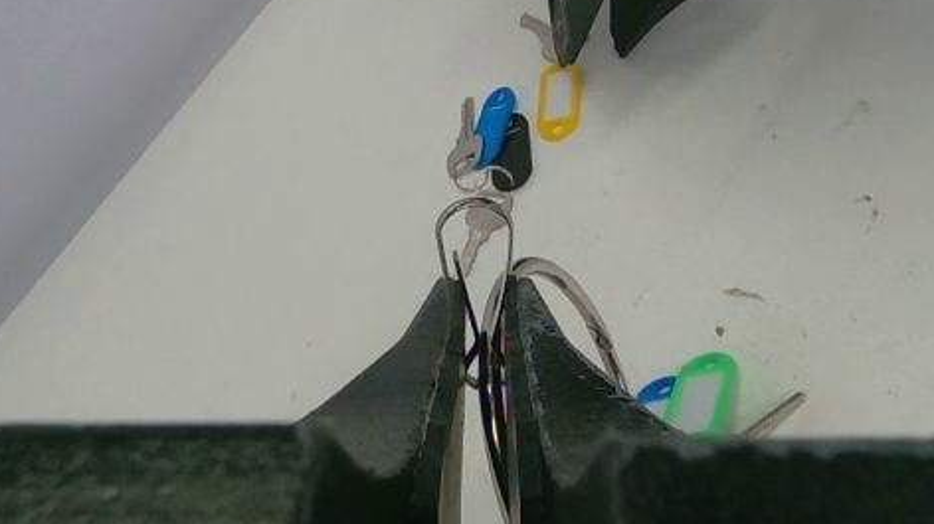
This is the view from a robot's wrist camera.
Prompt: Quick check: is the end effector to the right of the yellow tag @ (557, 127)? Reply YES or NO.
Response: NO

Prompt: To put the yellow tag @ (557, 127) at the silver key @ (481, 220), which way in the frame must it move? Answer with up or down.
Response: down

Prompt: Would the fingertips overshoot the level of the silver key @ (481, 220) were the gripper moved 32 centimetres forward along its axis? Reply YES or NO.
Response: YES

